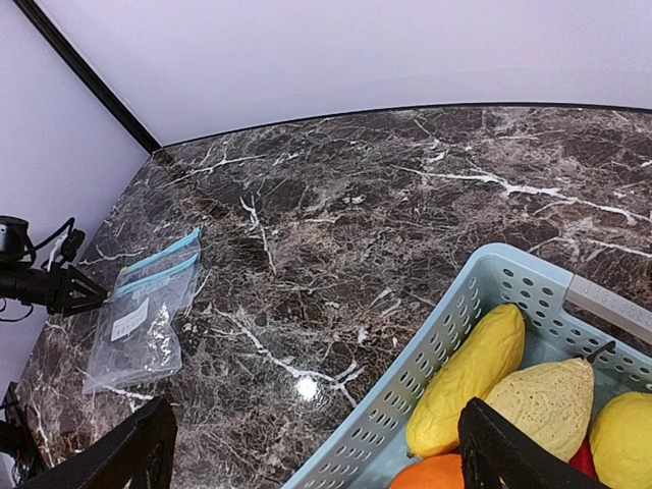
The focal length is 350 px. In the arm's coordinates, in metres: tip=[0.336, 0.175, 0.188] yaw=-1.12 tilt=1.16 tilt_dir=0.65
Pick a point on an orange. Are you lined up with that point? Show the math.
Orange: at (438, 473)
Spot straight below the gripper: (409, 449)
Error right in the picture: about 0.020 m
Error up in the picture: about -0.019 m
Picture right, in the arm's axes = (cos(yaw), sin(yaw)) = (cos(-1.12), sin(-1.12)) = (0.436, -0.900)
Picture up, in the arm's axes = (-sin(yaw), cos(yaw)) = (0.900, 0.436)
Move = error right * picture right + error up * picture up = 0.020 * (0.436, -0.900) + (-0.019) * (0.900, 0.436) = (-0.008, -0.026) m
New position = tip + move = (0.336, 0.175) + (-0.008, -0.026) = (0.328, 0.149) m
Length of the move = sqrt((-0.008)^2 + (-0.026)^2) = 0.027 m
Lined up (within 0.02 m)? 0.027 >= 0.02, so no
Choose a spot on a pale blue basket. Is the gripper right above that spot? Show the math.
Pale blue basket: at (363, 455)
Spot straight below the gripper: (409, 449)
Error right in the picture: about -0.034 m
Error up in the picture: about 0.000 m
Picture right, in the arm's axes = (cos(yaw), sin(yaw)) = (cos(-1.12), sin(-1.12)) = (0.436, -0.900)
Picture up, in the arm's axes = (-sin(yaw), cos(yaw)) = (0.900, 0.436)
Move = error right * picture right + error up * picture up = -0.034 * (0.436, -0.900) + 0.000 * (0.900, 0.436) = (-0.015, 0.031) m
New position = tip + move = (0.336, 0.175) + (-0.015, 0.031) = (0.321, 0.206) m
Length of the move = sqrt((-0.015)^2 + 0.031^2) = 0.034 m
Lined up (within 0.02 m)? 0.034 >= 0.02, so no
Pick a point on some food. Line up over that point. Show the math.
Food: at (490, 354)
Spot straight below the gripper: (409, 449)
Error right in the picture: about 0.062 m
Error up in the picture: about 0.052 m
Picture right, in the arm's axes = (cos(yaw), sin(yaw)) = (cos(-1.12), sin(-1.12)) = (0.436, -0.900)
Picture up, in the arm's axes = (-sin(yaw), cos(yaw)) = (0.900, 0.436)
Move = error right * picture right + error up * picture up = 0.062 * (0.436, -0.900) + 0.052 * (0.900, 0.436) = (0.074, -0.033) m
New position = tip + move = (0.336, 0.175) + (0.074, -0.033) = (0.410, 0.142) m
Length of the move = sqrt(0.074^2 + (-0.033)^2) = 0.081 m
Lined up already (within 0.02 m)? 0.081 >= 0.02, so no
